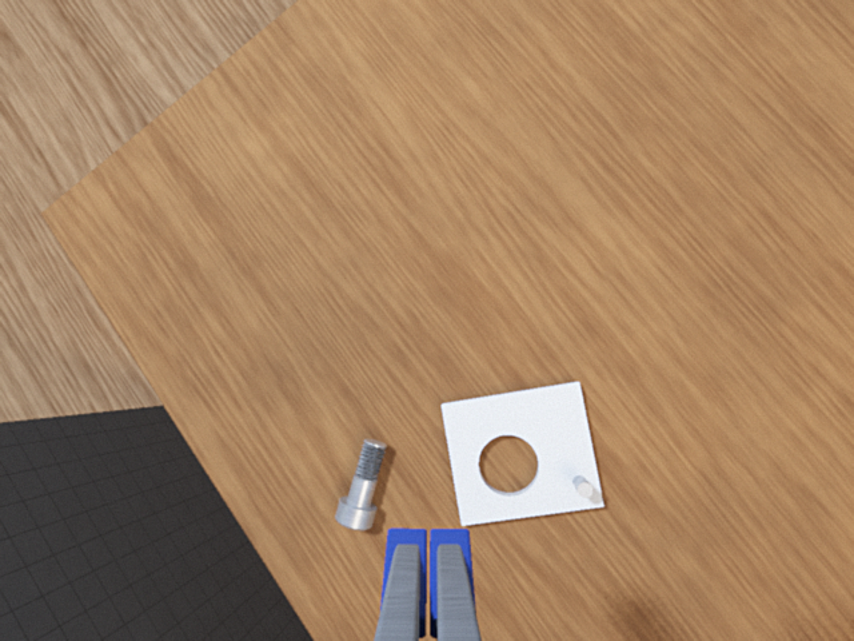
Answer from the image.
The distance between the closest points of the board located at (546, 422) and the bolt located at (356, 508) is 4 cm.
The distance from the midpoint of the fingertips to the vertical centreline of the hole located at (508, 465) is 3 cm.
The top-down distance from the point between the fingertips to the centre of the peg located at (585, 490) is 7 cm.
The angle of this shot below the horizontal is 80°.
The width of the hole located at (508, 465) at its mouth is 4 cm.
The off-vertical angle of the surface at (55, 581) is 0°.
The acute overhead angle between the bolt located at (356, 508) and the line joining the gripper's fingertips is 75°.
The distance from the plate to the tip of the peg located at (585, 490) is 2 cm.
